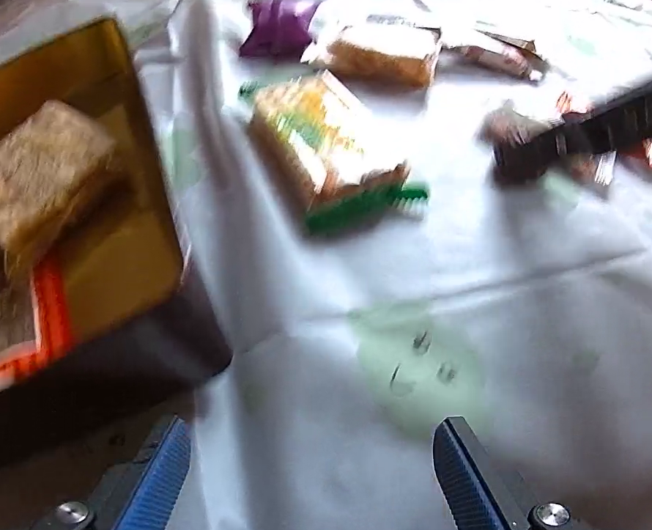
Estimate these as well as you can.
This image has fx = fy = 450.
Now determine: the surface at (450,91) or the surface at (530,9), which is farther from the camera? surface at (530,9)
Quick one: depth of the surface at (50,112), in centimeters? 22.2
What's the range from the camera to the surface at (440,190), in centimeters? 21.1
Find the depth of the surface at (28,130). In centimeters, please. 21.5
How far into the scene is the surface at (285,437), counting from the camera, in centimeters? 14.1
